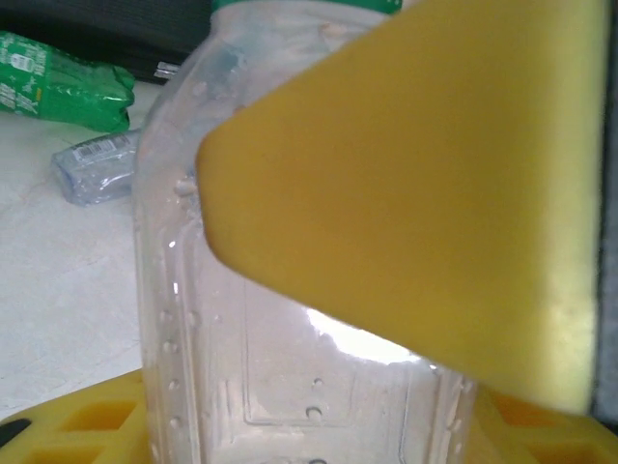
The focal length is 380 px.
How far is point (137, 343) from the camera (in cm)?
32.8
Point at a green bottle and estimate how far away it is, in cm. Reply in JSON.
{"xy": [58, 82], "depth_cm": 29.9}
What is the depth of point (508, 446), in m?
0.06
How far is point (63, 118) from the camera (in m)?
0.32
